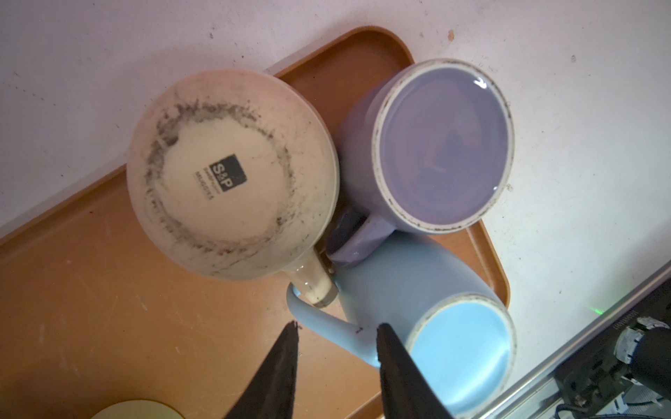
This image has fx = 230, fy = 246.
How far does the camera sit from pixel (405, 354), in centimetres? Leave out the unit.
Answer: 7.6
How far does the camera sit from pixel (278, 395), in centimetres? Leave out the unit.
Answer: 6.7
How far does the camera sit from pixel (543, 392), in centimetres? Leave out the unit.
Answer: 25.6
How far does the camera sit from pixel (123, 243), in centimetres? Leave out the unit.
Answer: 16.4
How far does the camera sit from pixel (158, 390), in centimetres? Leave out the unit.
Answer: 18.1
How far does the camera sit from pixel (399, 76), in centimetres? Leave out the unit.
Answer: 10.2
